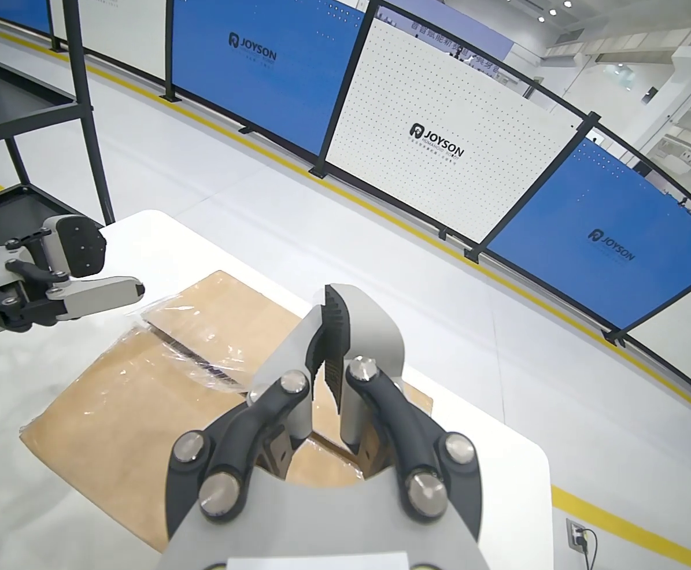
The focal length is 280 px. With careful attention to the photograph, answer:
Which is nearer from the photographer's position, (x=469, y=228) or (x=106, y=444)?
(x=106, y=444)

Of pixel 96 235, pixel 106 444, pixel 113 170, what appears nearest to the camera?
pixel 106 444

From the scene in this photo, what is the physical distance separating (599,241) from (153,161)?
10.427ft

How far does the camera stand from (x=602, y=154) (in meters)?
1.802

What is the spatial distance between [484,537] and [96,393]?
551 mm

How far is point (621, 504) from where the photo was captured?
1.319 metres

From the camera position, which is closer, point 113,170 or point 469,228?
point 113,170

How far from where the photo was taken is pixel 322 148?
2.291m

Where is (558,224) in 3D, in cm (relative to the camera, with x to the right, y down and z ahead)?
(160.6, -44.3, 214.4)

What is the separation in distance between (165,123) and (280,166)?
2.916 ft

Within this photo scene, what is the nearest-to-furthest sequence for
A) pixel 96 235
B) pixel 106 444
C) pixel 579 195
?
pixel 106 444 → pixel 96 235 → pixel 579 195

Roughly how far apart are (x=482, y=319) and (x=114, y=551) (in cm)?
196.5

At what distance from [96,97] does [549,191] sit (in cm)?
339.1

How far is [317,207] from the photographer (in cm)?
199.7

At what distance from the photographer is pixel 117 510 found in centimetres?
17.5

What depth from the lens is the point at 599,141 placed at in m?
1.805

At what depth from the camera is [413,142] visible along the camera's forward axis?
82.54 inches

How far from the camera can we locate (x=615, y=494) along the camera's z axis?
134.4 cm

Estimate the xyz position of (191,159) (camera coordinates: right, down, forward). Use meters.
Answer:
(-1.045, -0.824, 1.823)

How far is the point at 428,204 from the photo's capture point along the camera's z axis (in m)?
2.356

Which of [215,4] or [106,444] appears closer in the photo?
[106,444]

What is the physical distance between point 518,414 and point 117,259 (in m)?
1.774

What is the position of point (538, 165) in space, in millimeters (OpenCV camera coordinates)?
(1327, -818, 1954)
